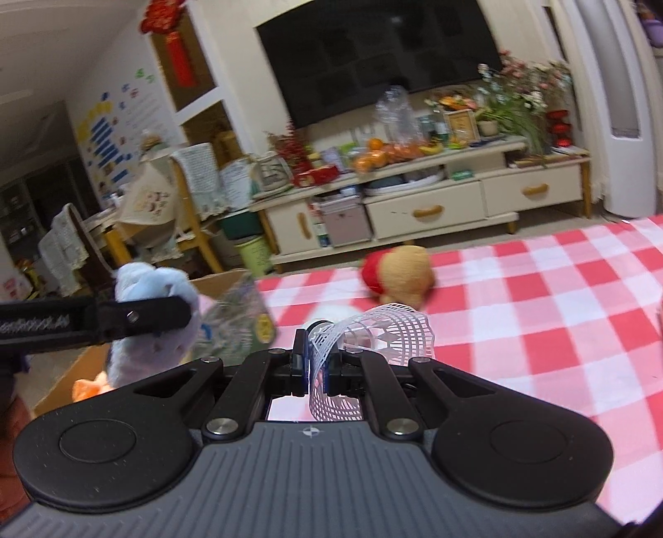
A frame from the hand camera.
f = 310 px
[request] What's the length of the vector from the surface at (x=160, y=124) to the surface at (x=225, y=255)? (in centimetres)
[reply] 105.5
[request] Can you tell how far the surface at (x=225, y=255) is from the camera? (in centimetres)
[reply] 193.8
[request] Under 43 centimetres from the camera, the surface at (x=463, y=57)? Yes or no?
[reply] No.
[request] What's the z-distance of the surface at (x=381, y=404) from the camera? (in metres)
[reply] 0.065
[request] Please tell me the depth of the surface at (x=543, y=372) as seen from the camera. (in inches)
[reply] 8.1
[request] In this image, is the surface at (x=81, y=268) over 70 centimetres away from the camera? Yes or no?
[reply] Yes.
